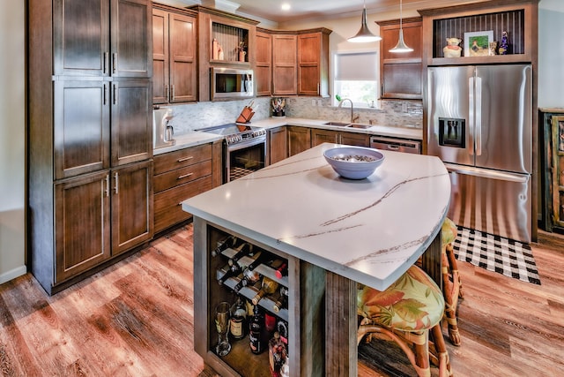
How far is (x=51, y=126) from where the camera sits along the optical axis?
2.33 meters

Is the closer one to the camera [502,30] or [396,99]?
[502,30]

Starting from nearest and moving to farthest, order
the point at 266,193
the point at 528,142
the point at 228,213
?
the point at 228,213
the point at 266,193
the point at 528,142

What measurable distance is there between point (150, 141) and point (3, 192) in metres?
1.15

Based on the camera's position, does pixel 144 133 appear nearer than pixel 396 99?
Yes

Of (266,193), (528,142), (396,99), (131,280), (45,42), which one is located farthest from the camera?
(396,99)

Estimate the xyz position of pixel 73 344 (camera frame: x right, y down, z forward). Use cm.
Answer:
(-127, 95, 201)

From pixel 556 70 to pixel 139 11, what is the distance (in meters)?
4.15

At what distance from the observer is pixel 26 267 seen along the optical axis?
2.78 m

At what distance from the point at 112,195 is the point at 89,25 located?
130 centimetres

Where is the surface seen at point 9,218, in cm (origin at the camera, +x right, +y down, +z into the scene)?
(-215, 24, 261)

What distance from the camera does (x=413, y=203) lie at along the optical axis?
64.7 inches

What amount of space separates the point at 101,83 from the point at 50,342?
183 centimetres

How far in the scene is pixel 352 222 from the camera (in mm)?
1423

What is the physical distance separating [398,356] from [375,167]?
1124 mm

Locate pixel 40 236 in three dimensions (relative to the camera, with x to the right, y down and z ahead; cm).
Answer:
(-189, 37, 258)

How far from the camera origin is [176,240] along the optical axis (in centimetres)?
345

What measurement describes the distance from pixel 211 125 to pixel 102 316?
302 centimetres

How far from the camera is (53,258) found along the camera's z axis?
2.45 meters

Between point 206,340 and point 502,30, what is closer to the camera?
point 206,340

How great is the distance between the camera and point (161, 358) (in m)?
1.92

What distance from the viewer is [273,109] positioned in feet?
19.0

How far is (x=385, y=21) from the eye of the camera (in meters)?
4.24
